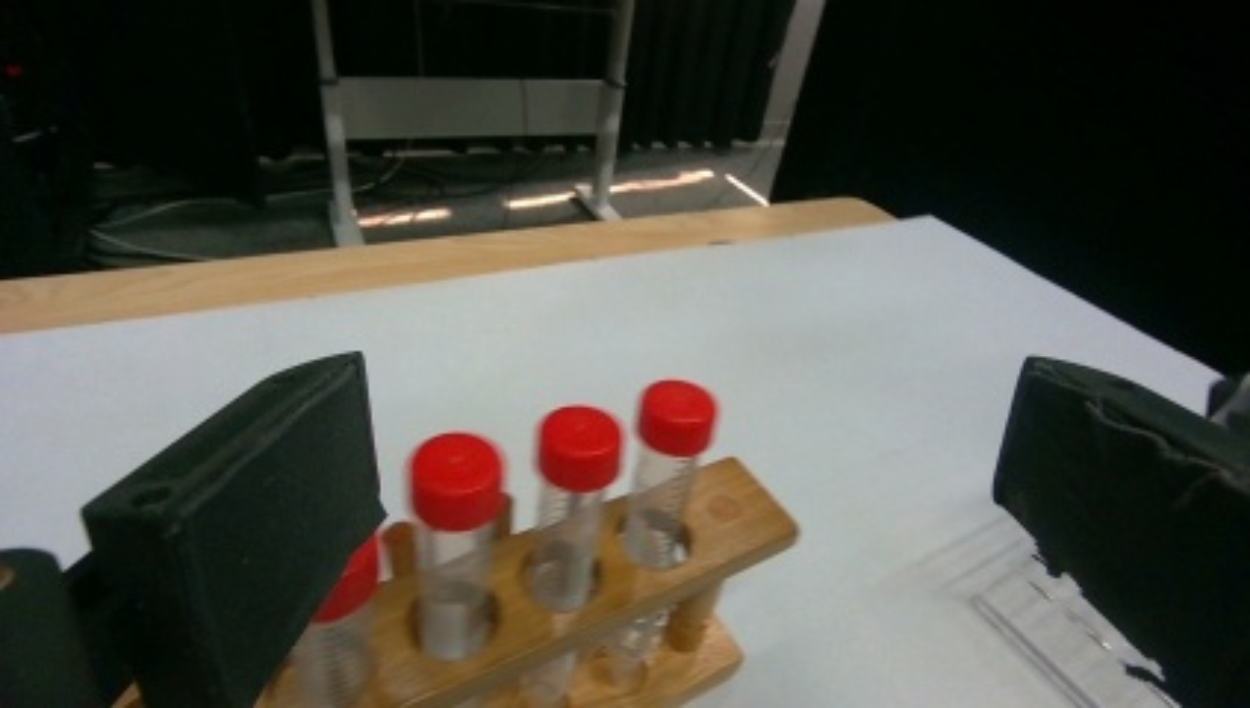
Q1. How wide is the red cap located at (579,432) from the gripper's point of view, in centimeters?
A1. 1.8 centimeters

